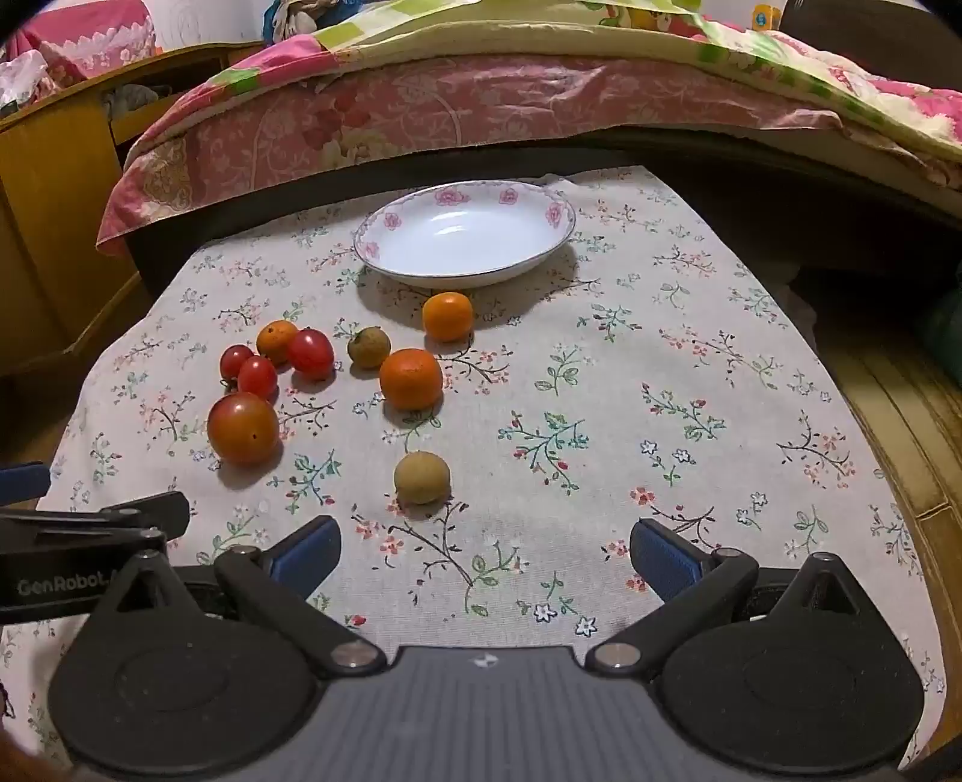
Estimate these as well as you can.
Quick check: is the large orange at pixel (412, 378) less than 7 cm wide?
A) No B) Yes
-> B
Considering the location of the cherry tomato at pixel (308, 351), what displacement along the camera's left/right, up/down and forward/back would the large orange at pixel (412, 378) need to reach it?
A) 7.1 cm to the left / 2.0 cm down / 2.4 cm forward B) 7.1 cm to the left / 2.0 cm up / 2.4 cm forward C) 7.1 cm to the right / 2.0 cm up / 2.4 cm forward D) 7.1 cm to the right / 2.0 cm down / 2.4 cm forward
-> B
